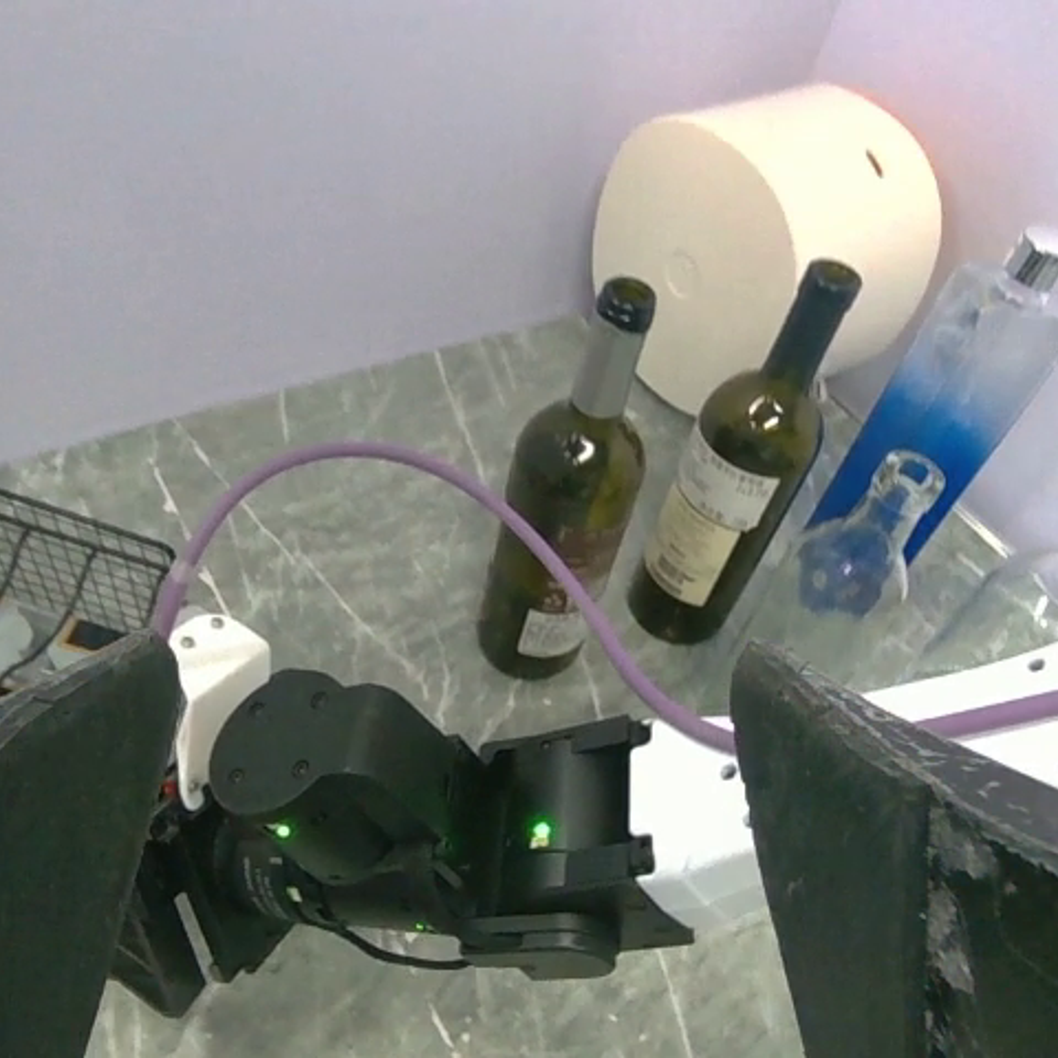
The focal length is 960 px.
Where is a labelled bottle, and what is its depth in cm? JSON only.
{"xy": [997, 331], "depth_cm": 53.5}
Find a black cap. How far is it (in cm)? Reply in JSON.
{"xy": [627, 298], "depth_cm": 45.2}
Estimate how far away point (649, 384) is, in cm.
85.9
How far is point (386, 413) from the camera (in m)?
0.806
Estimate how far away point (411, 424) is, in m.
0.802
